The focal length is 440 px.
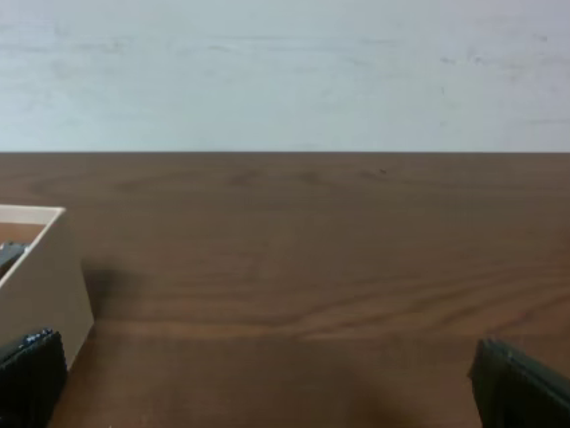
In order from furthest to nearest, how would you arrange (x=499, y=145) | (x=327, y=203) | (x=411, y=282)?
(x=499, y=145)
(x=327, y=203)
(x=411, y=282)

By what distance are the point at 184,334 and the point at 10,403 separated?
0.25 meters

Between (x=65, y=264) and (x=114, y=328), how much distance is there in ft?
0.24

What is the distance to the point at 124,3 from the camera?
0.50m

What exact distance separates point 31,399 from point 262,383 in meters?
0.22

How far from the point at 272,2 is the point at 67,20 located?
0.812 feet

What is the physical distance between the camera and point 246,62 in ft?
1.80

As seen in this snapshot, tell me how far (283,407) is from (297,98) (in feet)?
1.35

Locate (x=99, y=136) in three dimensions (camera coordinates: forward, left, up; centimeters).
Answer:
(58.3, 25.4, 10.7)

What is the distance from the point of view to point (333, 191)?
52.7 cm

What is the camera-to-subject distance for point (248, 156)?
23.68 inches

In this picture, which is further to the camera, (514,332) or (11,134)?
(11,134)

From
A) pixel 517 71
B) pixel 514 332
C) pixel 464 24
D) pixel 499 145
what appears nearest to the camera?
pixel 514 332

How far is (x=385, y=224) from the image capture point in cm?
46.7

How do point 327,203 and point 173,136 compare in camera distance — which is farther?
point 173,136

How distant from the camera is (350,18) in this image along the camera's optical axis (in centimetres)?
53.4

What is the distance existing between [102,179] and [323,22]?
33.5cm

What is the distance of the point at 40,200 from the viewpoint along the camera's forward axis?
47.7 centimetres

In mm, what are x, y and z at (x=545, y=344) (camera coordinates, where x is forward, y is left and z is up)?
(334, -194, -97)

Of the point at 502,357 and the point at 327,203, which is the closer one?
the point at 502,357

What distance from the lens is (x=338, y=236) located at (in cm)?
44.3

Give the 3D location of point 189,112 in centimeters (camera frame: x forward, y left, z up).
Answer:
(57.6, 12.8, 13.7)

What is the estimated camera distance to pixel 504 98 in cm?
60.6
